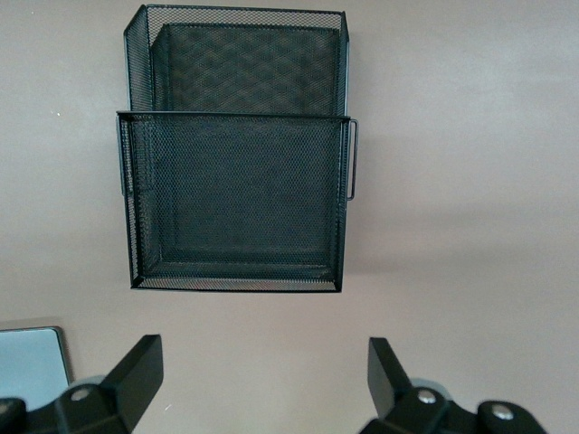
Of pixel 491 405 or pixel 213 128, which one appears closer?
pixel 491 405

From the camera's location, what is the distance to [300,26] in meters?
0.488

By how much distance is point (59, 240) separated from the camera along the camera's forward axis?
0.545m

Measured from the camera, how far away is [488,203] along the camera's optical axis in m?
0.540

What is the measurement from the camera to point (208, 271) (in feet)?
1.466

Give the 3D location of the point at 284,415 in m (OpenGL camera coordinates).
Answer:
(-0.013, -0.346, -0.610)

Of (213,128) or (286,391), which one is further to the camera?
(286,391)

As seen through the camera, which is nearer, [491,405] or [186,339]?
[491,405]

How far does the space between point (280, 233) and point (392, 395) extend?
43.3 centimetres

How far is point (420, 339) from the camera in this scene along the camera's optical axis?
1.914 ft

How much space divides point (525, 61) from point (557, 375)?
20.59 inches

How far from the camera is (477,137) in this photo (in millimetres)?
520

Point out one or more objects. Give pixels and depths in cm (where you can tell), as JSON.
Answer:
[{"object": "black wire-mesh two-tier tray", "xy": [231, 113]}, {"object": "closed silver laptop", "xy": [32, 361], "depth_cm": 57.8}]

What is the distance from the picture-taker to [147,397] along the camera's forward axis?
134 millimetres

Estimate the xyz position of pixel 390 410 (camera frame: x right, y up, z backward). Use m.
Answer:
(0.030, -0.059, -0.107)

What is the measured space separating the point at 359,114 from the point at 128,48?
0.310 metres

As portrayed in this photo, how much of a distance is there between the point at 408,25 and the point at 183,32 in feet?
1.040

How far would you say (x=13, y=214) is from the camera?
536mm
